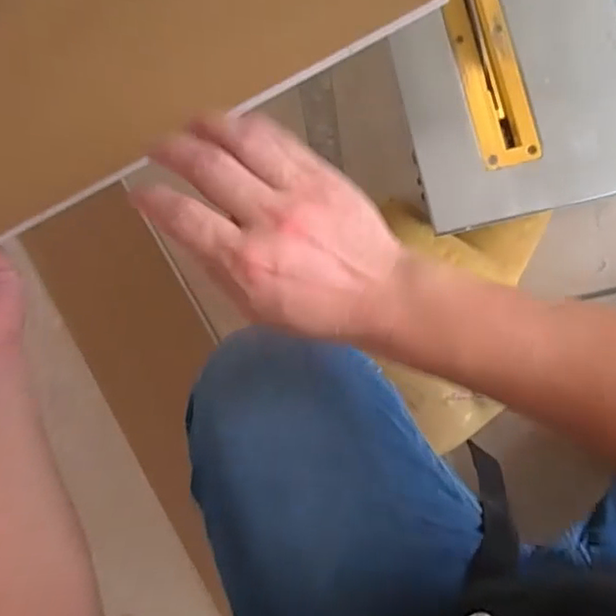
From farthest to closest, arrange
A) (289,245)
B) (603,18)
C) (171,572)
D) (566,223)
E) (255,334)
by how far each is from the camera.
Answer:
(171,572) > (566,223) > (603,18) > (255,334) > (289,245)

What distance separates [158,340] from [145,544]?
329mm

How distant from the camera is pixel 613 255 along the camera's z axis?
702mm

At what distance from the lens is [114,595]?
91.0cm

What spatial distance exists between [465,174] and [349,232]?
0.706 ft

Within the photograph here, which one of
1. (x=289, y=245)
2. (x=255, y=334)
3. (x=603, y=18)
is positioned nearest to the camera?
(x=289, y=245)

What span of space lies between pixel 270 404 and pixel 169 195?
16.0 cm

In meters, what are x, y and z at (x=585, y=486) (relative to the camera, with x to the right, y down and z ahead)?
(0.308, 0.190, 0.647)

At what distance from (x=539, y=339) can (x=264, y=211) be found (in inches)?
6.16

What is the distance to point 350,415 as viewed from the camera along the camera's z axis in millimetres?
406

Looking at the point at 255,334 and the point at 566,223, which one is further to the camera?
the point at 566,223

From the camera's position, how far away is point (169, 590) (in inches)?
36.57

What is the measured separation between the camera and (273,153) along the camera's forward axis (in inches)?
11.58

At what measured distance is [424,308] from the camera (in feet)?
0.987

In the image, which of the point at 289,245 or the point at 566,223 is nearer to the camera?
the point at 289,245

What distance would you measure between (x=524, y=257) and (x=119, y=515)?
68.9 centimetres

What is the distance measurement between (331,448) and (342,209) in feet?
0.548

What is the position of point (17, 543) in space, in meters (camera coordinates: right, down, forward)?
(-0.190, 0.149, 0.435)

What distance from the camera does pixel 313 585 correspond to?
0.390 meters

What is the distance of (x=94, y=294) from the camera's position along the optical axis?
2.444ft

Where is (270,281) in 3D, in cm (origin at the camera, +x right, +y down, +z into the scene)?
(-1.8, -1.6, 29.1)

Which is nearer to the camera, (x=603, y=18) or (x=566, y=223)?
(x=603, y=18)

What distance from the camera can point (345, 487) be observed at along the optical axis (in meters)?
0.393
